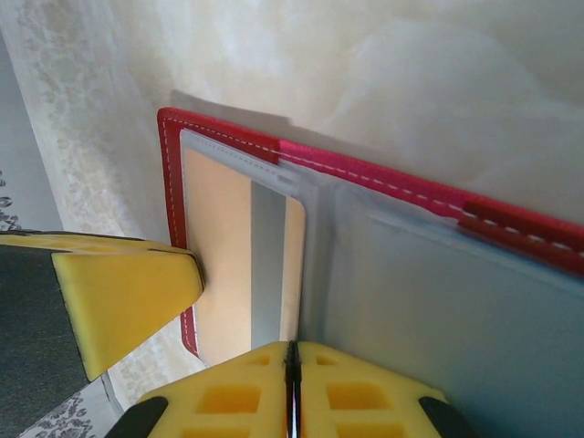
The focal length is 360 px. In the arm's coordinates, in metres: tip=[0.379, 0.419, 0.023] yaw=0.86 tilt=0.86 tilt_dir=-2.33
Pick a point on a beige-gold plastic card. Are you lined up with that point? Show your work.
Beige-gold plastic card: pixel (220, 247)
Spot straight below the gripper: (307, 350)
Error right in the image: about -0.039 m
Error up in the image: about 0.016 m
Image right, in the arm's axes = (cos(yaw), sin(yaw)) = (cos(0.86), sin(0.86)) = (0.652, 0.758)
Image up, in the arm's axes = (-sin(yaw), cos(yaw)) = (-0.758, 0.652)
Move = error right * image right + error up * image up = -0.039 * (0.652, 0.758) + 0.016 * (-0.758, 0.652) = (-0.038, -0.019) m
Target = tip + move = (0.379, 0.419) + (-0.038, -0.019) = (0.341, 0.400) m
Distance to move = sqrt((-0.038)^2 + (-0.019)^2) = 0.042 m
Lined up (within 0.02 m)? 0.042 >= 0.02, so no
